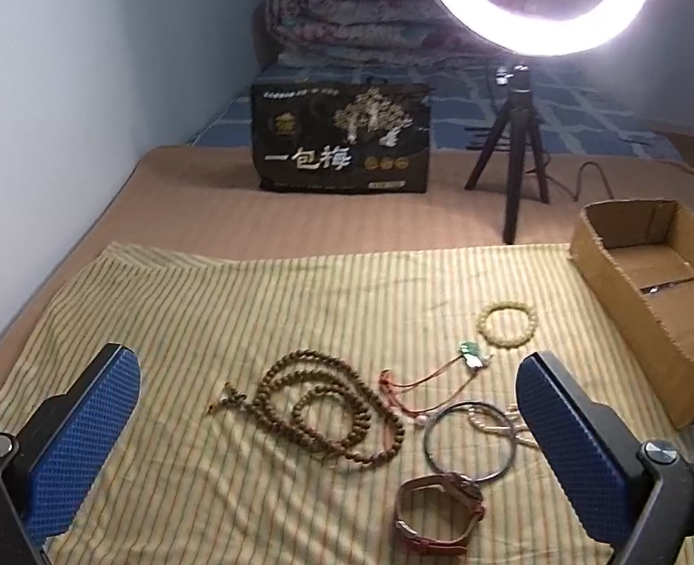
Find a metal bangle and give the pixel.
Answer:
(469, 445)

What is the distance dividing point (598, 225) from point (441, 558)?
38.7 centimetres

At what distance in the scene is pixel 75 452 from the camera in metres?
0.07

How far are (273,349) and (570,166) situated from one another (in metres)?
0.55

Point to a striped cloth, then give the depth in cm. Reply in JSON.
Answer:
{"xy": [210, 532], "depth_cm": 27.3}

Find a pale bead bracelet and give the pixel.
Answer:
[508,326]

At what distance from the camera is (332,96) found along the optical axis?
0.54 meters

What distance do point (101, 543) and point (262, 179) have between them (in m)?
0.50

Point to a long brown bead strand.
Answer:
(328, 410)

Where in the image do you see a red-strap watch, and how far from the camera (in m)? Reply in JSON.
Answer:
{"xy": [441, 510], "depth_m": 0.284}

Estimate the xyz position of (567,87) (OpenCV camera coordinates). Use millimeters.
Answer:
(617, -512, 1067)

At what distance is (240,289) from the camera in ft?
1.52

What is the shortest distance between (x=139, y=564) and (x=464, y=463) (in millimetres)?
240

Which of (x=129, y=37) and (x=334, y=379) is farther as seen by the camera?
(x=129, y=37)

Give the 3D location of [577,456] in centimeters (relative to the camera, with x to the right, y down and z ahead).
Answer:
(4.6, 3.6, 7.9)

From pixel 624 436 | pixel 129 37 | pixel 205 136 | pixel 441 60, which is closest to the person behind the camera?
pixel 624 436

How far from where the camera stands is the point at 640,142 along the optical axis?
0.77 metres

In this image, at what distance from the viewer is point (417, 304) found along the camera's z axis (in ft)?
1.45

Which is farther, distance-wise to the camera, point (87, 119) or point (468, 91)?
point (468, 91)

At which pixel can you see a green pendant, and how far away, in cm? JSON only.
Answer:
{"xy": [472, 356], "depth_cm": 38.4}

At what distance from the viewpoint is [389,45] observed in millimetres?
1138

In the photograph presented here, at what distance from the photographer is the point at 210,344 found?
1.317ft

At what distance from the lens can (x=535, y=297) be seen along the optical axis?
44.0 cm
